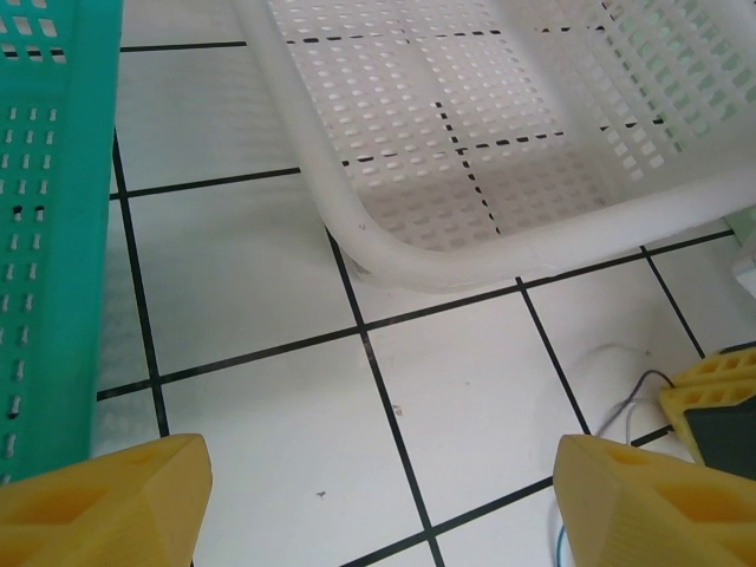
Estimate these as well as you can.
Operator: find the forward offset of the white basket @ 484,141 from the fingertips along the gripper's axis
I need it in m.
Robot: 0.25 m from the fingertips.
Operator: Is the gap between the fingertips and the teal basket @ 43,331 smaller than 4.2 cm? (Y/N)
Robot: N
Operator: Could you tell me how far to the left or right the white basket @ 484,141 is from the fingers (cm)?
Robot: It comes to 7 cm to the right.
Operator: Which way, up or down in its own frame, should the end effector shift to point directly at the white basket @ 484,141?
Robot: Move up.
